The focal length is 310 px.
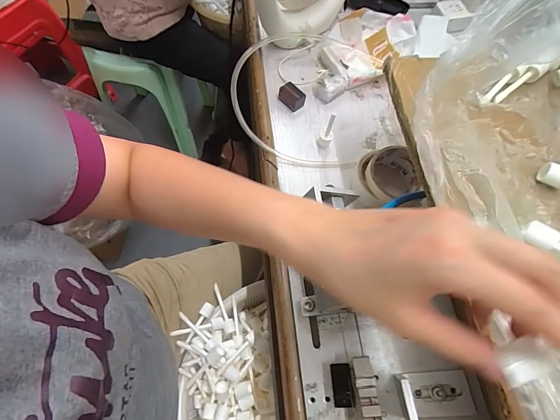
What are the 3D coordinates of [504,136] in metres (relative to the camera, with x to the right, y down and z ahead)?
(0.217, -0.071, 0.316)

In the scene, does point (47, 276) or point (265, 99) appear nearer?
point (47, 276)

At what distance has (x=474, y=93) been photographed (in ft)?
1.028

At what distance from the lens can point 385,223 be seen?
16.6 cm

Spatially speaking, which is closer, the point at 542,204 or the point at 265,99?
the point at 542,204

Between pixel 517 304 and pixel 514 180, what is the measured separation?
0.201 metres

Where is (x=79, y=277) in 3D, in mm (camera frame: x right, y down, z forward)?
(-145, 49, 220)

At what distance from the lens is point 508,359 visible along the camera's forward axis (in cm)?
16.5

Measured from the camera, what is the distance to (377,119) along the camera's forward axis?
0.513m

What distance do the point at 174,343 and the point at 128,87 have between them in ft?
4.317

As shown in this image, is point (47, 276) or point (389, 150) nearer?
point (47, 276)

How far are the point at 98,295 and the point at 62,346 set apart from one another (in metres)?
0.049

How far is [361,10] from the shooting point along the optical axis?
0.520 metres

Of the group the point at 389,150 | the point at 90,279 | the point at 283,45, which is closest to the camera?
the point at 90,279

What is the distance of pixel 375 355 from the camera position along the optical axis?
1.050 feet

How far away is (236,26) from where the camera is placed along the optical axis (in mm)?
878

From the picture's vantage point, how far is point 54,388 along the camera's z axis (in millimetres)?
180

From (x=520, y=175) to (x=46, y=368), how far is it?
15.47 inches

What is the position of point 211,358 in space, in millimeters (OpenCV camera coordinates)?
(-99, 213, 448)

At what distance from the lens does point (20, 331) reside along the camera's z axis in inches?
6.51

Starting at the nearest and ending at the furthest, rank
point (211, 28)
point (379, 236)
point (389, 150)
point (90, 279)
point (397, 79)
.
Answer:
point (379, 236)
point (90, 279)
point (397, 79)
point (389, 150)
point (211, 28)

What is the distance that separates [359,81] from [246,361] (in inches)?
18.89

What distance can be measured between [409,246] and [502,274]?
0.127 feet
